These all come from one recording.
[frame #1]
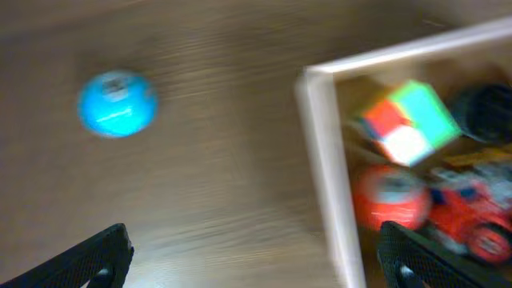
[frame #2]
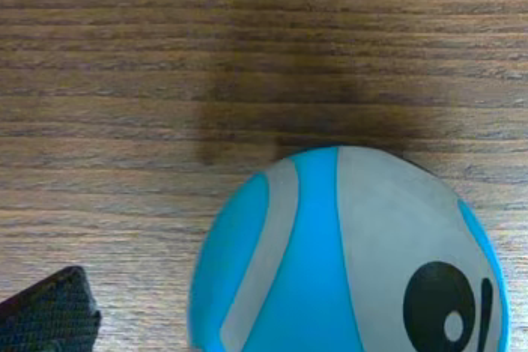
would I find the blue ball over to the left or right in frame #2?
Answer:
right
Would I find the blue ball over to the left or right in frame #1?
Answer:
left
